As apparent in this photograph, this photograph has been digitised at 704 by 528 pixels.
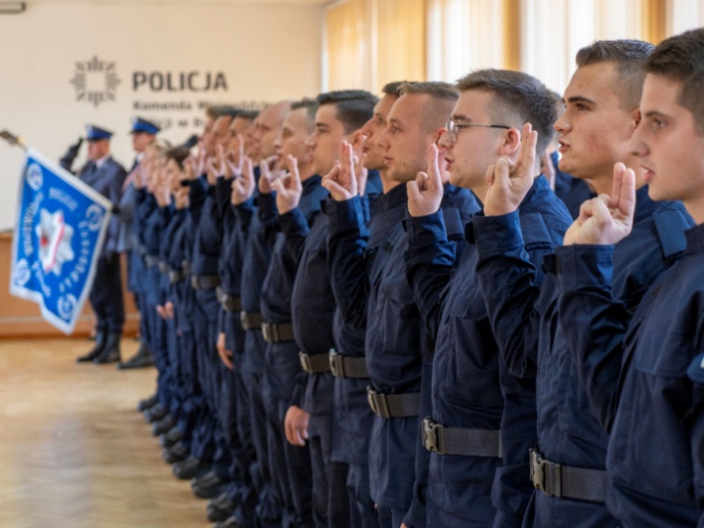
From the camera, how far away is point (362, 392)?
353 cm

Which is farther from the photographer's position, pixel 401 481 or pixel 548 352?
pixel 401 481

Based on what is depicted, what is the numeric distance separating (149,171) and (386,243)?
5269 millimetres

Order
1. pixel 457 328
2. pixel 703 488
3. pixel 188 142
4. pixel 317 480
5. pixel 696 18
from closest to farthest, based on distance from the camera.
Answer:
pixel 703 488 < pixel 457 328 < pixel 317 480 < pixel 696 18 < pixel 188 142

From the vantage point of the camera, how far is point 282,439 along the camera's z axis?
457 centimetres

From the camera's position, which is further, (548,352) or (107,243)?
(107,243)

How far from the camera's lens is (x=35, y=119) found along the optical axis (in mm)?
13564

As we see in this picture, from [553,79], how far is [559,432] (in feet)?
17.5

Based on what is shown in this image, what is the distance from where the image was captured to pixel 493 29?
8.30 meters

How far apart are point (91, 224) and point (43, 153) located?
500 cm

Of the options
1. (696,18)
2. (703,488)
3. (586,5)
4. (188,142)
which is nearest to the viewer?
(703,488)

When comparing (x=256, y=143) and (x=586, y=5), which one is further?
(x=586, y=5)

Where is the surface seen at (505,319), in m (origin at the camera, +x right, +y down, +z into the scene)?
(0.29, 0.10, 2.42)

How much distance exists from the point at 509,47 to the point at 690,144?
6271 millimetres

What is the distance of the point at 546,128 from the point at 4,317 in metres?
9.37

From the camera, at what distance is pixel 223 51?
13984 mm

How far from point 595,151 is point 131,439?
5243 mm

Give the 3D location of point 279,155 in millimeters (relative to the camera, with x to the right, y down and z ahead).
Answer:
(-290, -430, 5126)

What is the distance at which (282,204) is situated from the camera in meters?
4.24

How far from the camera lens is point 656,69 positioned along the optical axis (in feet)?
6.23

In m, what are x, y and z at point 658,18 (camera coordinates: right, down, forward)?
(1.39, -1.12, 5.78)

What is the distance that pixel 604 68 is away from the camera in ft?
7.83

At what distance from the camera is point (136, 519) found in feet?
17.9
